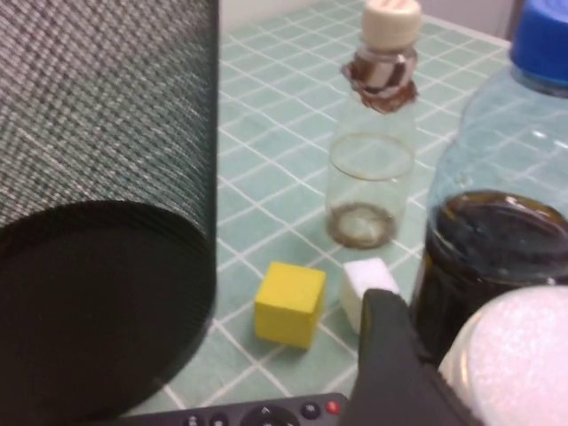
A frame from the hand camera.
> Need depth of the spot at pixel (x=300, y=146) from the camera. (in cm) Reply in plain English.
The depth is 50.1 centimeters.
> What's the spatial distance between the spot at pixel (x=232, y=188) and the spot at pixel (x=79, y=345)? (in cm) Reply in plain English.
It comes to 21.2 centimeters.
> depth of the spot at pixel (x=331, y=35)
(in cm) Reply in plain English.
70.5 centimeters or so.
> Compute the depth of the spot at pixel (x=283, y=71) in camera coordinates. (in cm) Reply in plain English.
Its depth is about 62.5 centimeters.
> From this vantage point, how far off is the spot at pixel (x=393, y=28)? (in cm) Reply in plain English.
About 29.6 centimeters from the camera.
